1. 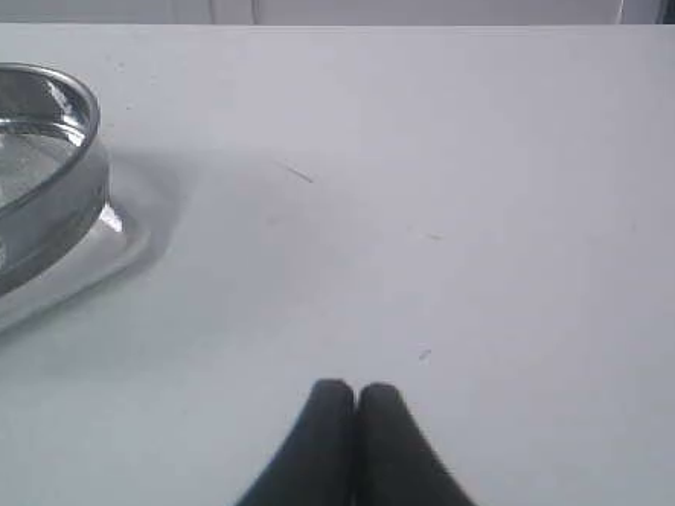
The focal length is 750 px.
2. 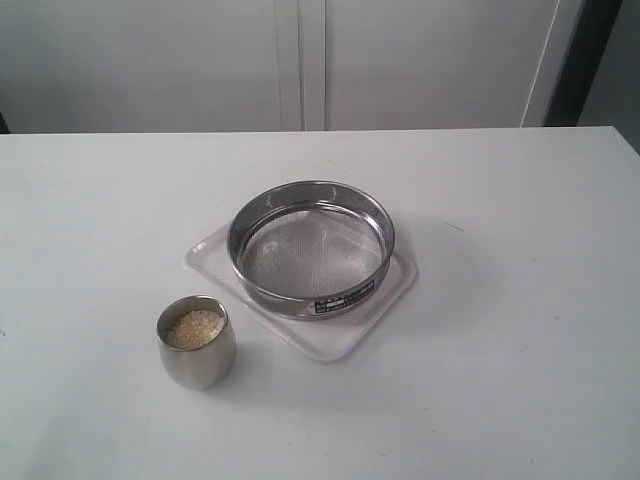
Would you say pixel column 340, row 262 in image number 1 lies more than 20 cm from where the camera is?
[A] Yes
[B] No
[A]
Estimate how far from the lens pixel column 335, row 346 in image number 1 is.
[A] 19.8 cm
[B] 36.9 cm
[B]
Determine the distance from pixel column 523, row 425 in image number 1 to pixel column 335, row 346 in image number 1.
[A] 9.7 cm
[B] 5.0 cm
[A]
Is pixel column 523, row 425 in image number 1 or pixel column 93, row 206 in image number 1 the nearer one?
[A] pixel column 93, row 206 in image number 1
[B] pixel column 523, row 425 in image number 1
[B]
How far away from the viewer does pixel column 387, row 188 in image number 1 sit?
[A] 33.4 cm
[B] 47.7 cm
[B]
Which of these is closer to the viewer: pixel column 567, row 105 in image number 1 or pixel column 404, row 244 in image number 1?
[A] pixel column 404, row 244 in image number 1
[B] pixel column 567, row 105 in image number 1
[A]
